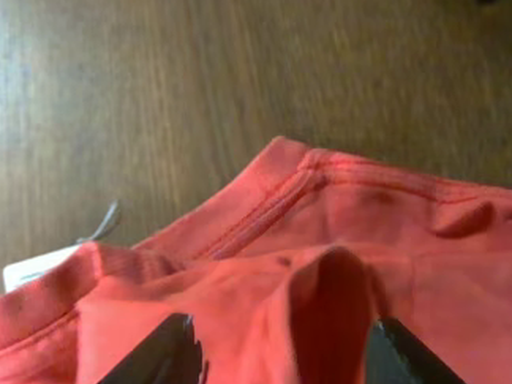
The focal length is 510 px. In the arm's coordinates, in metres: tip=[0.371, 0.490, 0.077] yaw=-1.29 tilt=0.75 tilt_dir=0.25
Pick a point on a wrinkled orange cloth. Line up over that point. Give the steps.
Wrinkled orange cloth: at (416, 226)
Where the gripper would land: (276, 338)
Error right in the picture ≈ 0.049 m
Error up in the picture ≈ 0.036 m
Picture right, in the arm's axes = (cos(yaw), sin(yaw)) = (cos(-1.29), sin(-1.29)) = (0.277, -0.961)
Picture up, in the arm's axes = (-sin(yaw), cos(yaw)) = (0.961, 0.277)
Move = error right × picture right + error up × picture up = 0.049 × (0.277, -0.961) + 0.036 × (0.961, 0.277) = (0.048, -0.037) m
Goal = tip + move = (0.371, 0.490) + (0.048, -0.037) = (0.419, 0.453) m
Length of the move = √(0.048² + (-0.037)²) = 0.061 m
Lined up already (within 0.02 m)? 0.061 ≥ 0.02, so no
